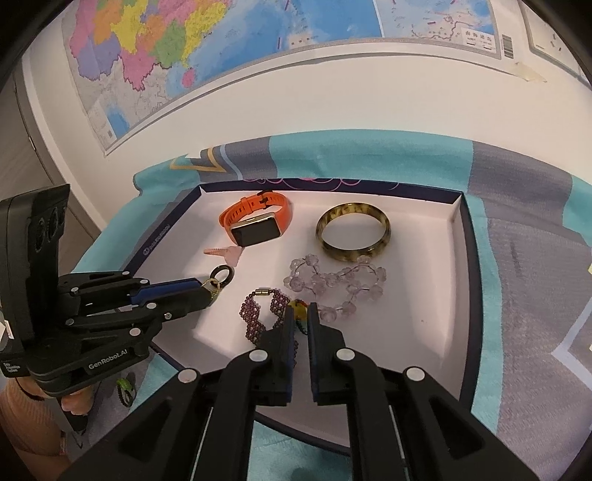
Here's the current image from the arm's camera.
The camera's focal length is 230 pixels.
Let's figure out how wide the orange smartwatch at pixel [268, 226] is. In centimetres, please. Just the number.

6.3

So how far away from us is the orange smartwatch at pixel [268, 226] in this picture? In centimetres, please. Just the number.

19.1

